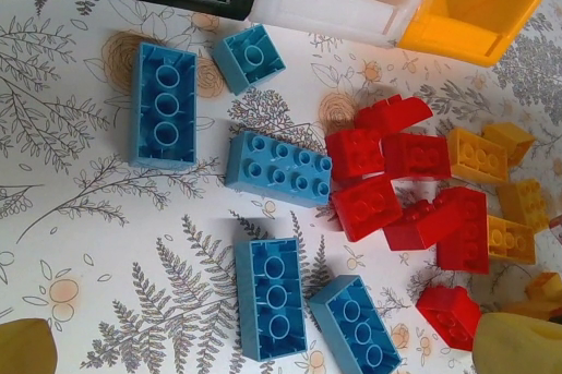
Input: For someone facing the camera, would it be right to tell them the small blue plastic brick located at (266,167) is on their right compared to the blue rectangular plastic brick located at (354,330)?
Options: yes | no
Output: yes
Input: If the blue rectangular plastic brick located at (354,330) were pushed directly away from the small blue plastic brick located at (266,167), would it move to the right or left in the image?
Options: right | left
Output: right
Input: If objects in the photo were listed from top to bottom, which of the small blue plastic brick located at (266,167) or the square blue lego located at (268,282) would come later?
Options: the square blue lego | the small blue plastic brick
Output: the square blue lego
Input: Suppose the image is mirrored top-to-bottom; is the small blue plastic brick located at (266,167) then positioned higher in it than the blue rectangular plastic brick located at (354,330)?
Options: no | yes
Output: no
